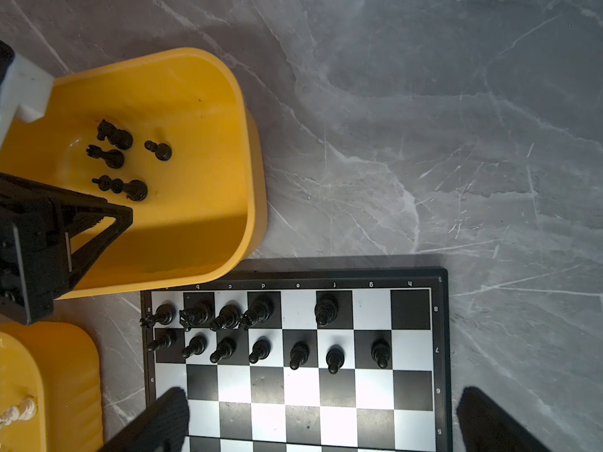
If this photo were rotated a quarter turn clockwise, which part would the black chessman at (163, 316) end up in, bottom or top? Top.
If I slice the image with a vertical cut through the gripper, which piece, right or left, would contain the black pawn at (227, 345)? Left.
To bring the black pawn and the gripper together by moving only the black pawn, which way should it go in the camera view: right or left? Right.
